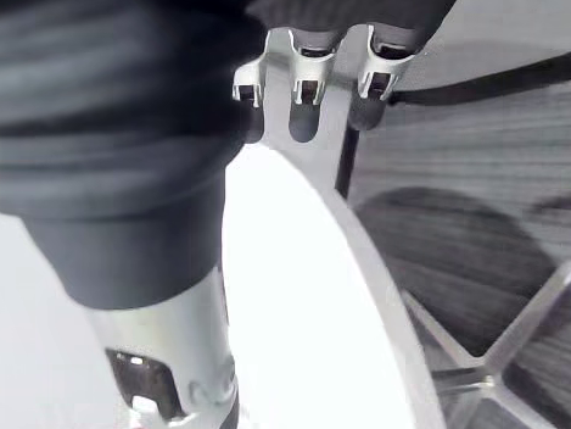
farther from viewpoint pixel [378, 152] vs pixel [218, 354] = pixel [378, 152]
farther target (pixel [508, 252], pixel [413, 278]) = pixel [413, 278]
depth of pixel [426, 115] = 81 cm
